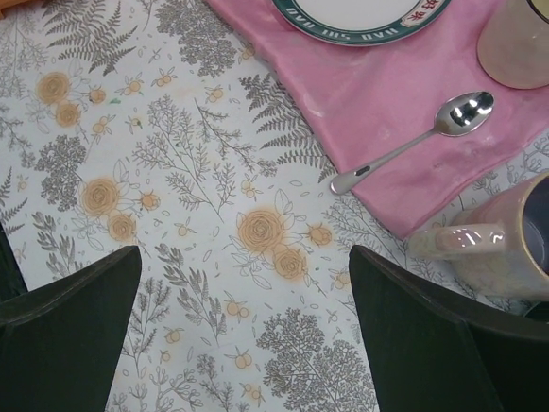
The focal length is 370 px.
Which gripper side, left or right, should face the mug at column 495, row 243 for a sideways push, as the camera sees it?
Right
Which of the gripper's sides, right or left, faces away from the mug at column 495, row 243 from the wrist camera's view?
Left
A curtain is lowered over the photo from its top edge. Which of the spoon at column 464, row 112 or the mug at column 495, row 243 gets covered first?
The spoon
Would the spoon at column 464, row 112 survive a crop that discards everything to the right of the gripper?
No
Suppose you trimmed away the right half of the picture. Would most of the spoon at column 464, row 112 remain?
No
